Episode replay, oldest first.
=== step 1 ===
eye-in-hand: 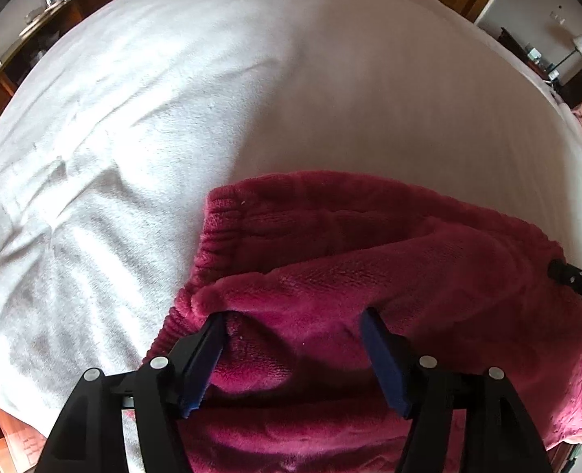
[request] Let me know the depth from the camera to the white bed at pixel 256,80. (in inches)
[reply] Around 7.6 inches.
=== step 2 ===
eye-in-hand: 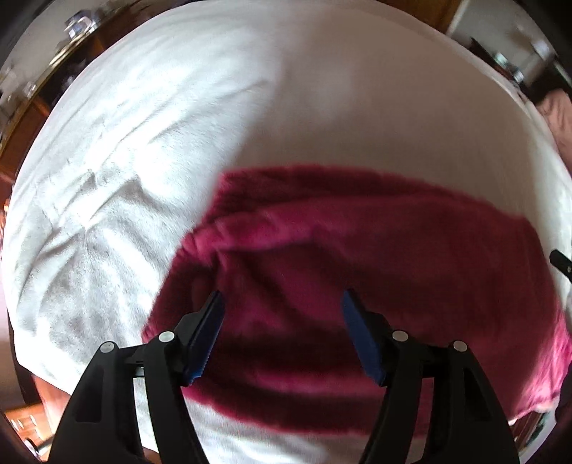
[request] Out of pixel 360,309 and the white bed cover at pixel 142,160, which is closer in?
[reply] Pixel 360,309.
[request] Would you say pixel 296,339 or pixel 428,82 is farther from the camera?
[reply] Pixel 428,82.
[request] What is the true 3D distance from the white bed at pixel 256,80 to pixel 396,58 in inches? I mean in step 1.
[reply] Around 6.0 inches.
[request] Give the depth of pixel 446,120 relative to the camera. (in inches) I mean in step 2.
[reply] Around 6.3 inches.
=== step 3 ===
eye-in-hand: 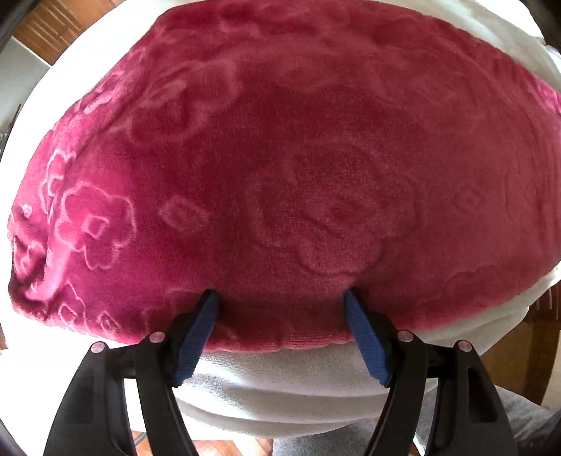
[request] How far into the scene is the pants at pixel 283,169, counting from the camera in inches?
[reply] Around 3.9 inches.
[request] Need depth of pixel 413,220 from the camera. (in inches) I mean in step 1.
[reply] Around 6.2 inches.
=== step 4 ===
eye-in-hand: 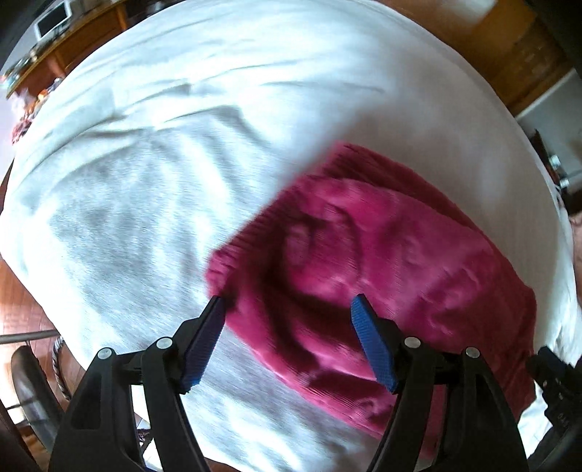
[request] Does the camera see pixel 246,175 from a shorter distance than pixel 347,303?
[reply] No.
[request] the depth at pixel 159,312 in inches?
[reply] Around 7.0 inches.
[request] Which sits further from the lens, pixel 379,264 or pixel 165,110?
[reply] Pixel 165,110.
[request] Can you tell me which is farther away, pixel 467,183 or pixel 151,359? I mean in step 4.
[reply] Pixel 467,183.
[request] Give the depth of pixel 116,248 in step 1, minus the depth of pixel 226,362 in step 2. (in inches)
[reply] 1.8 inches.
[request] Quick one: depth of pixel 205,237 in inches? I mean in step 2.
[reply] Around 5.9 inches.
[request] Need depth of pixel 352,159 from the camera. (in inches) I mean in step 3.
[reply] Around 3.8 inches.
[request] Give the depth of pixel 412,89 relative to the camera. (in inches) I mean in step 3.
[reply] Around 3.7 inches.
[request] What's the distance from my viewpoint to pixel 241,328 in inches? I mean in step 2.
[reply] Around 5.7 inches.
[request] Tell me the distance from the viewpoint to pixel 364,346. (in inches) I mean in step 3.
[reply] Around 3.0 inches.
